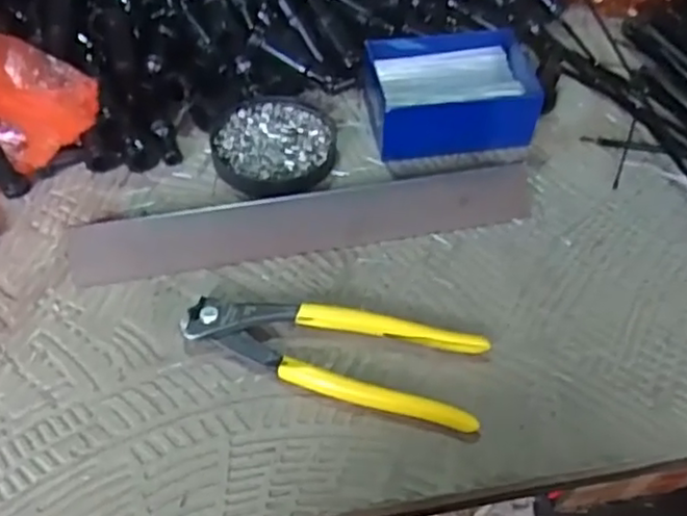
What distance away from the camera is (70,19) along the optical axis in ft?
1.580

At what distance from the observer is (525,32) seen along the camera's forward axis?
57.1cm

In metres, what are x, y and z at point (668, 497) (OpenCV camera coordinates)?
(0.533, 0.393, 1.134)

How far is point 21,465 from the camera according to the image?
0.342 meters

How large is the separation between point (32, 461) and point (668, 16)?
557 mm

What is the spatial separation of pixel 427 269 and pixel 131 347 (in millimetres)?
179

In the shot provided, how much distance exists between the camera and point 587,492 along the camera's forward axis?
1125 millimetres

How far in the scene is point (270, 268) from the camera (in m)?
0.422

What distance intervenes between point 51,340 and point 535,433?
10.52 inches

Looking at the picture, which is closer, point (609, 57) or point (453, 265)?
point (453, 265)

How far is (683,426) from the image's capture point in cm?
36.2

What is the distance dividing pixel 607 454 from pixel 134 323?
0.866ft

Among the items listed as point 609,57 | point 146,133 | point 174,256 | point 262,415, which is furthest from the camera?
point 609,57

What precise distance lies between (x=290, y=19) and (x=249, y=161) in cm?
12.4

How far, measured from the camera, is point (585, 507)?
113.3cm

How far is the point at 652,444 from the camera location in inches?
13.99

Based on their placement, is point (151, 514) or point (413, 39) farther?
point (413, 39)

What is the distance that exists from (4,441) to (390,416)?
0.196 m

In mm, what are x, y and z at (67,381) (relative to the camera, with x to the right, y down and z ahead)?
(-148, 66, 371)

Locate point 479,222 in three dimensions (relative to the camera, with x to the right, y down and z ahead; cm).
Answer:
(8.8, -2.3, 44.7)

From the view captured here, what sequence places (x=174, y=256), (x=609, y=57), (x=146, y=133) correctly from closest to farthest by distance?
(x=174, y=256) → (x=146, y=133) → (x=609, y=57)

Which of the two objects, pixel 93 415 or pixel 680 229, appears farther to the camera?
pixel 680 229

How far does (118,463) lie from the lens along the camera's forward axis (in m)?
0.343
